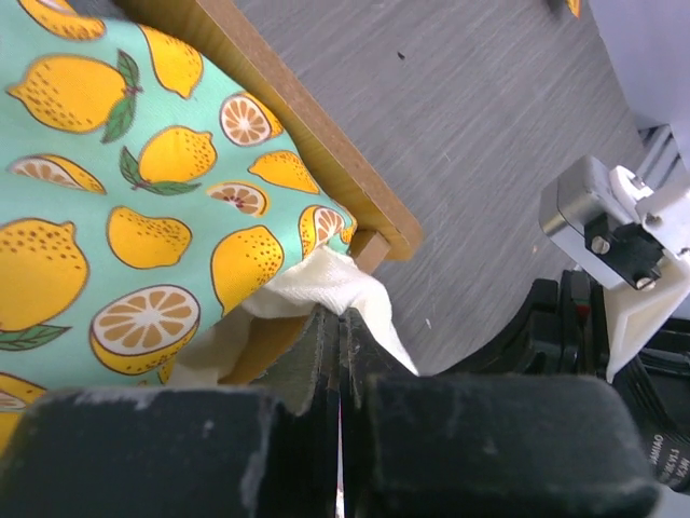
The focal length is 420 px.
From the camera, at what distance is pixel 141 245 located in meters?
0.109

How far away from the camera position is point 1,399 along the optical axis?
0.290ft

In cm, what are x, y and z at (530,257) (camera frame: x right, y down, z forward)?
(16.4, -0.4, 37.4)

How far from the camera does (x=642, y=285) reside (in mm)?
142

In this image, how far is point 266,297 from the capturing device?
14.4 cm

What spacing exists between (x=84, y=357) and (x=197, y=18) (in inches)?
4.38

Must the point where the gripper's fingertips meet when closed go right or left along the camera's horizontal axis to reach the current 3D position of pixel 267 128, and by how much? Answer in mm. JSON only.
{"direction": "left", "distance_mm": 24}

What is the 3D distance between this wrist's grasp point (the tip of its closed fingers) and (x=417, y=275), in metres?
0.169

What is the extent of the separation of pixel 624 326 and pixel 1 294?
18.3 centimetres

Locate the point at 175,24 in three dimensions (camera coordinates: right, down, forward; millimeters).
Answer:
(-60, -83, 147)

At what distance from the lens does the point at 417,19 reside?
11.95 inches

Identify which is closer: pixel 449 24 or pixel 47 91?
pixel 47 91

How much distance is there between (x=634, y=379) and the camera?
171mm

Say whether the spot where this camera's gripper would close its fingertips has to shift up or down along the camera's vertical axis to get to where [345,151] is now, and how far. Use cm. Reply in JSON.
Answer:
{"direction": "up", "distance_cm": 5.9}

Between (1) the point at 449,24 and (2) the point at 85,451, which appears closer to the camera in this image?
(2) the point at 85,451

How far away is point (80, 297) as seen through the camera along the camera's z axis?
9.7cm

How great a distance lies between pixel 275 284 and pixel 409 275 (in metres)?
0.182

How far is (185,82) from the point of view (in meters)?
0.133

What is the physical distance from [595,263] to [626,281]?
11mm

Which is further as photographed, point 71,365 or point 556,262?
point 556,262

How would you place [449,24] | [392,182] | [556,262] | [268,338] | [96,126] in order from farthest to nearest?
[556,262] > [449,24] > [392,182] > [268,338] > [96,126]

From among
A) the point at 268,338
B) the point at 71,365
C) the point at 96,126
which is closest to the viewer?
the point at 71,365

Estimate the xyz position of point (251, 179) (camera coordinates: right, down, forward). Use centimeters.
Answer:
(-3.1, -2.6, 13.7)

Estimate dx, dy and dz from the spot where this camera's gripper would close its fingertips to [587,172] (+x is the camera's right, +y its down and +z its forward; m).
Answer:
(0.091, -0.051, 0.004)

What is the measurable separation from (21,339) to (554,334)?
0.176 metres

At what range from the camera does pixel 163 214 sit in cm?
12.0
